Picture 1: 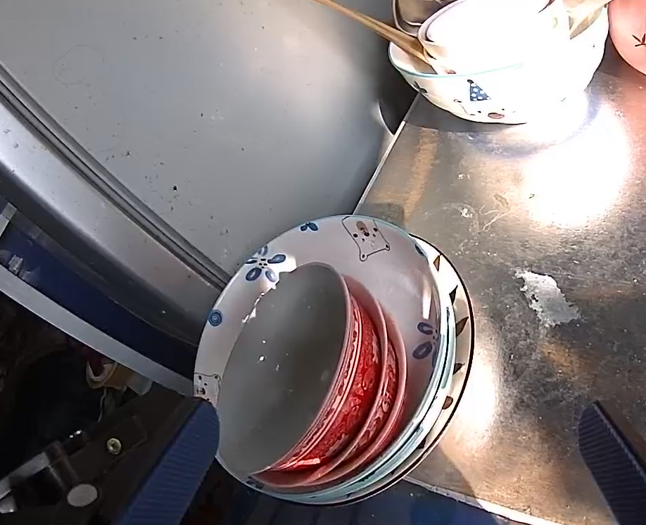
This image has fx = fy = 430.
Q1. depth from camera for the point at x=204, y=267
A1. Somewhere near 13.8 in.

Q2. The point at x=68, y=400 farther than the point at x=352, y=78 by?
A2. Something like 56.2 in.

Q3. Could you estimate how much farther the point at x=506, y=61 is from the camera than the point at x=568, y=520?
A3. It's 3.6 in farther away.

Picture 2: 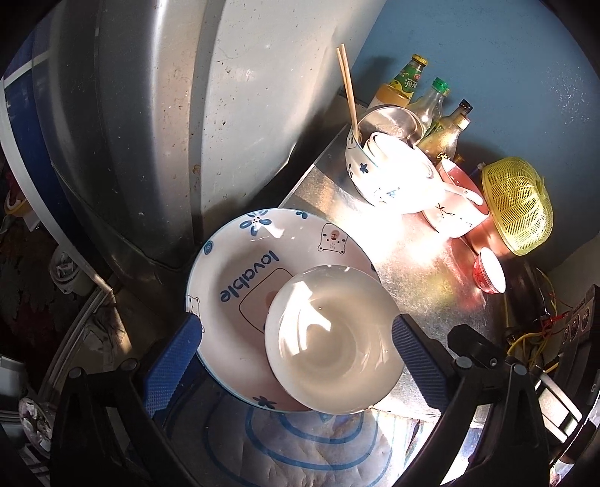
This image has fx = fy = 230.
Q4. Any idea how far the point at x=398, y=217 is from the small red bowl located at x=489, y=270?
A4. About 10.0 in apart.

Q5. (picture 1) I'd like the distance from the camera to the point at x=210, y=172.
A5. About 13.6 in.

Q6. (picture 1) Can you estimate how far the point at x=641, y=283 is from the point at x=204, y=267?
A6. Roughly 12.7 in.

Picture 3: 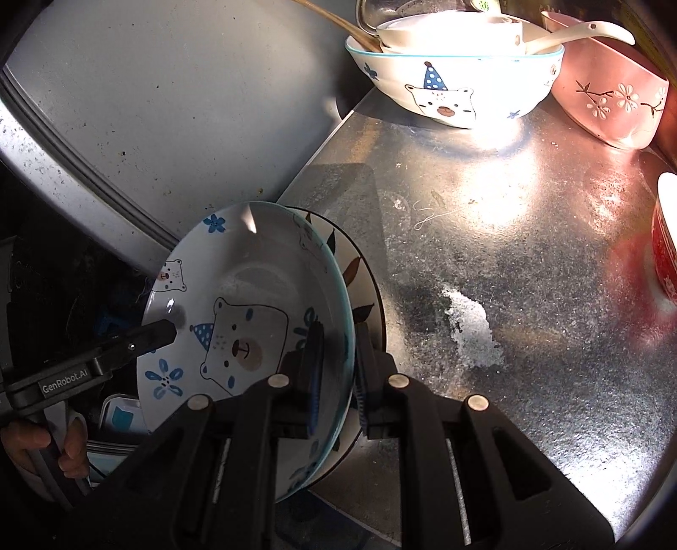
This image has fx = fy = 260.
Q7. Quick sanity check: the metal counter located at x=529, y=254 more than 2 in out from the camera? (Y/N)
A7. Y.

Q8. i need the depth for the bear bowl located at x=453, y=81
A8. About 4.6 in from the camera.

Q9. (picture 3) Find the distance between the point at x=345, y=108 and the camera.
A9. Somewhere near 12.6 in.

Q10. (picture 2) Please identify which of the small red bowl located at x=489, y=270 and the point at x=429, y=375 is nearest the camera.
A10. Pretty sure it's the point at x=429, y=375.

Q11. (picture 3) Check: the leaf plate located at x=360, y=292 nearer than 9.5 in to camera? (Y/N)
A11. Y.

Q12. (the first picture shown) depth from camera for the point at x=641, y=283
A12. I'd say 8.2 in.

